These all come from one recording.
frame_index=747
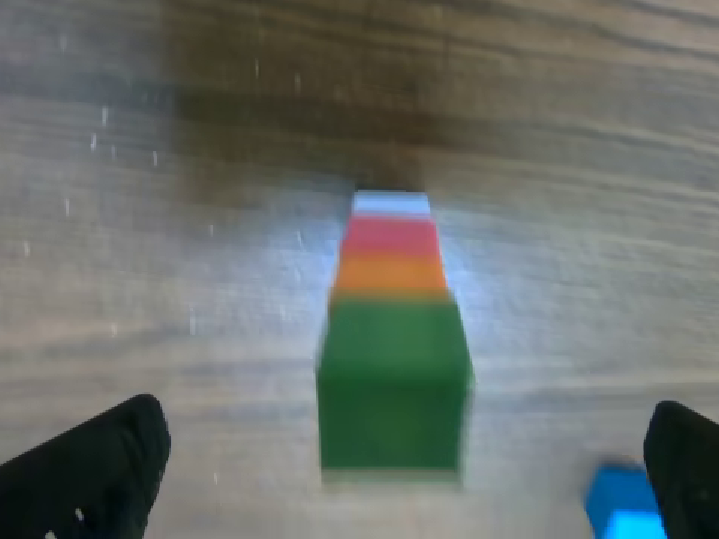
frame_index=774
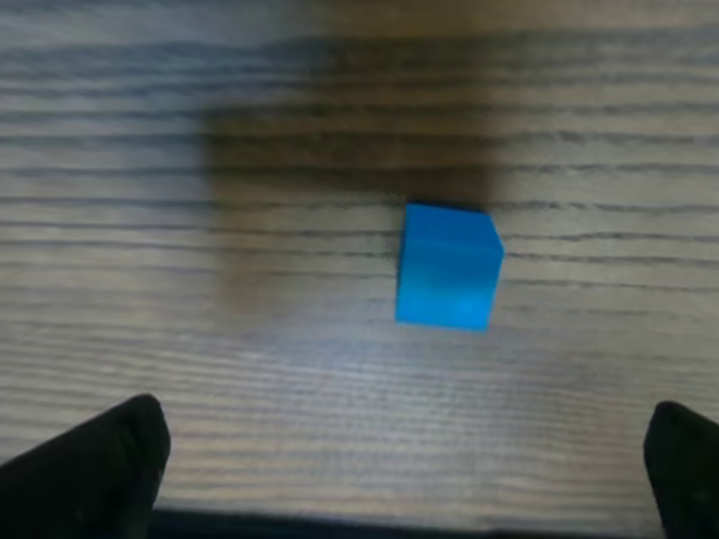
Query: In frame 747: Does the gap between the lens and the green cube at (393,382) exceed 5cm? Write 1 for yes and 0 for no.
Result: 1
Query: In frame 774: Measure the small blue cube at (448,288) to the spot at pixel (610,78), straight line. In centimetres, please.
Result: 7.5cm
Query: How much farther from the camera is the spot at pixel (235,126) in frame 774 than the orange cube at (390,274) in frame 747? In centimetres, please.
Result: 3.9cm
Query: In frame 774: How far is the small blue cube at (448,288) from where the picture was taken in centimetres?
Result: 13.3cm
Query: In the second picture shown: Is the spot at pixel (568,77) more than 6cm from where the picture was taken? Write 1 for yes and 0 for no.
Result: 1
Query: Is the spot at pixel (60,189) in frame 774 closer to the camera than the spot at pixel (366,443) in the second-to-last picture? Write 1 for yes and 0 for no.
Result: 0
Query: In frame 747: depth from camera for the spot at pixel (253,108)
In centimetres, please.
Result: 16.6cm
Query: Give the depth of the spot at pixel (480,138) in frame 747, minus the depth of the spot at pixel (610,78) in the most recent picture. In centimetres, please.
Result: 3.1cm
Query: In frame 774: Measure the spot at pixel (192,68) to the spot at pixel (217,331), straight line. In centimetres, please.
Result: 8.9cm
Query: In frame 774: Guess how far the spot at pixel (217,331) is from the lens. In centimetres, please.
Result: 18.2cm
